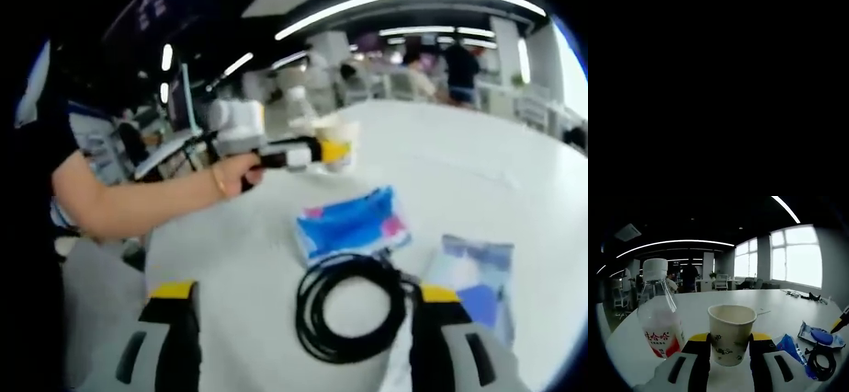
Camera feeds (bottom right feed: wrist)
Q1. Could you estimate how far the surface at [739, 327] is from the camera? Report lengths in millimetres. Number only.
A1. 79

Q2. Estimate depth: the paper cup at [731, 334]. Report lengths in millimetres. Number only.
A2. 80

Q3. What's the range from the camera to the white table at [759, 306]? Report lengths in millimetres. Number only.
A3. 459

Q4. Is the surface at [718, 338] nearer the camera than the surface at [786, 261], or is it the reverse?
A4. surface at [718, 338]

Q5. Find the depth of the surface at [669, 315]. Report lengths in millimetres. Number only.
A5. 72

